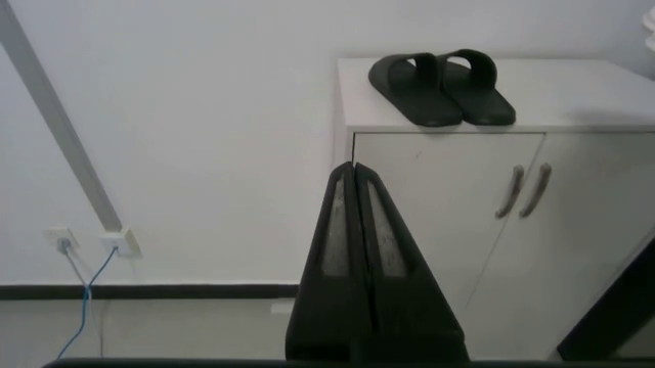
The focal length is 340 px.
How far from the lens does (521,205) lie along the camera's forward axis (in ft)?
1.40

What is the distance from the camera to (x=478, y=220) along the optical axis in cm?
44.1

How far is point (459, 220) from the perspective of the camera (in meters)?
0.44

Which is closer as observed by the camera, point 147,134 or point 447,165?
point 447,165

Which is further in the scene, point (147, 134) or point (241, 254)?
point (241, 254)

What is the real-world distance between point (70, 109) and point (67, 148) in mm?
76

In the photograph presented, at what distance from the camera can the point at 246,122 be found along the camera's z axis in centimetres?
60.7

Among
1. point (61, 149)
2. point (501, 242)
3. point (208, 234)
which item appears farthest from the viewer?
point (208, 234)

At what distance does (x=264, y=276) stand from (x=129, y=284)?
13.81 inches

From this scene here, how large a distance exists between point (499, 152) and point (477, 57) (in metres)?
0.12

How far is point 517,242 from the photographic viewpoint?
472 mm

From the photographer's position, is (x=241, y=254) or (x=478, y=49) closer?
(x=478, y=49)

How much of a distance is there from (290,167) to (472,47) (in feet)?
1.26

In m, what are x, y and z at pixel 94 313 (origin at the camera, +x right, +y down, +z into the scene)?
(-0.596, 0.328, 0.866)

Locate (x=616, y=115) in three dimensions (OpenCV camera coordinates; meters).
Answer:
(0.352, -0.087, 0.395)

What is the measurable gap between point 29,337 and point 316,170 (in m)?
0.84

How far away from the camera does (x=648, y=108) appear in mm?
416

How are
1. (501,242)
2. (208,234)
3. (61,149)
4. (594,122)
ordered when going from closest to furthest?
1. (594,122)
2. (501,242)
3. (61,149)
4. (208,234)

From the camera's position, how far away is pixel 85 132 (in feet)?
2.00

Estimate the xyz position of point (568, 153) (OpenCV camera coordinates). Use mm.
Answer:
(286, -40, 385)

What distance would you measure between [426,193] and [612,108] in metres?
0.26

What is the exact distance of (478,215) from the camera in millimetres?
436

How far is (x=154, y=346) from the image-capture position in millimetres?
815
